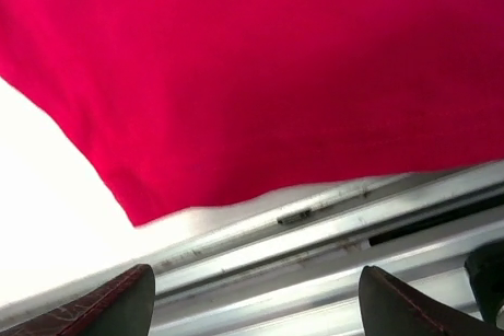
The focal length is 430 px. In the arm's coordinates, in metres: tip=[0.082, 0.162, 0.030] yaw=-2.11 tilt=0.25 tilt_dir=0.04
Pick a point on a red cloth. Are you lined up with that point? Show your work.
Red cloth: pixel (222, 79)
Going straight down, the gripper lands at: (261, 216)
Error right in the picture ≈ -0.013 m
Error up in the picture ≈ 0.056 m
Picture right, in the arm's axes = (cos(yaw), sin(yaw)) = (cos(-2.11), sin(-2.11)) = (-0.513, -0.858)
Picture up, in the arm's axes = (-sin(yaw), cos(yaw)) = (0.858, -0.513)
Move = error right × picture right + error up × picture up = -0.013 × (-0.513, -0.858) + 0.056 × (0.858, -0.513) = (0.055, -0.018) m
Target = tip + move = (0.082, 0.162) + (0.055, -0.018) = (0.137, 0.144) m
Length of the move = √(0.055² + (-0.018)²) = 0.058 m
Lined up (within 0.02 m)? 0.058 ≥ 0.02, so no
